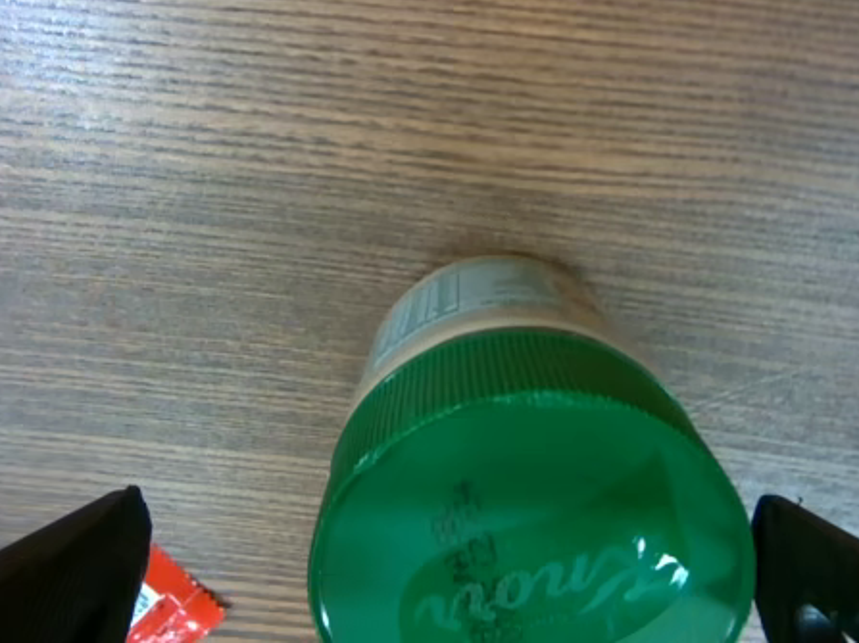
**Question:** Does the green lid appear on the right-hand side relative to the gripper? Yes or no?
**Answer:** yes

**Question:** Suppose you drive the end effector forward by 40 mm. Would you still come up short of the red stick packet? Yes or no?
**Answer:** yes

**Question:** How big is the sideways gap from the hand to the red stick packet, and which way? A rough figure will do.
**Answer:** It comes to 85 mm to the left.

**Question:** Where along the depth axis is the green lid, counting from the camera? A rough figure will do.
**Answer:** I'd estimate 83 mm.

